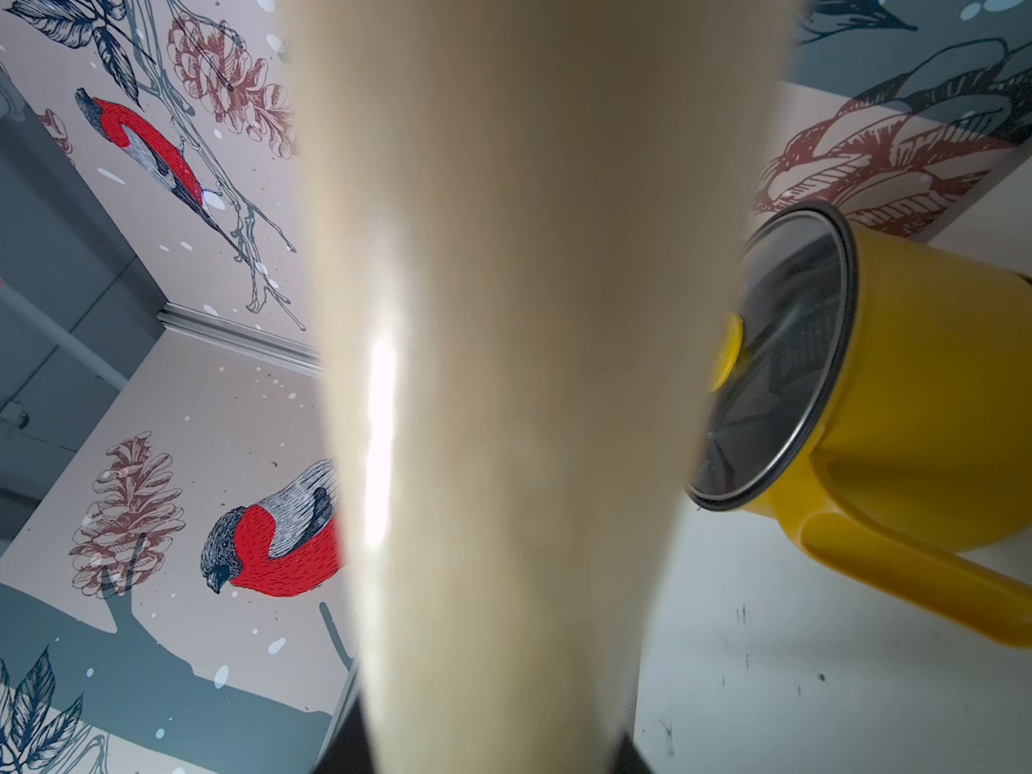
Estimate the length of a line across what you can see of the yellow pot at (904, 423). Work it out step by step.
Actual size ≈ 15.6 cm
Edge pixels: (859, 579), (975, 261)
Apparent size = √((975 − 859)² + (579 − 261)²) = 338 px
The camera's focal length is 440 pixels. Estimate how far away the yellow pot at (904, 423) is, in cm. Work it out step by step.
Distance = focal length × actual size ÷ apparent size = 440 × 15.6 ÷ 338 = 20.3 cm
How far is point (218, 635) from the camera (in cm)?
63.2
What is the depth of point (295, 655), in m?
0.626
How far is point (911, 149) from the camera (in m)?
0.303
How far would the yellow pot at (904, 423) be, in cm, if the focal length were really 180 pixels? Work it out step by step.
Distance = focal length × actual size ÷ apparent size = 180 × 15.6 ÷ 338 = 8.3 cm
